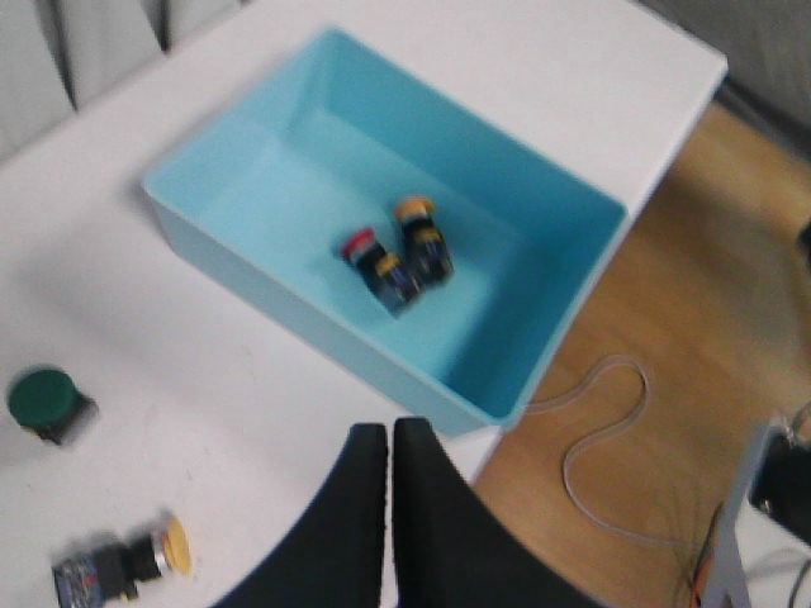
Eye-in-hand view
Measured across, the turquoise box at column 311, row 161 comes to 31 centimeters.
The distance from the camera to the turquoise box at column 311, row 161 is 59 centimeters.
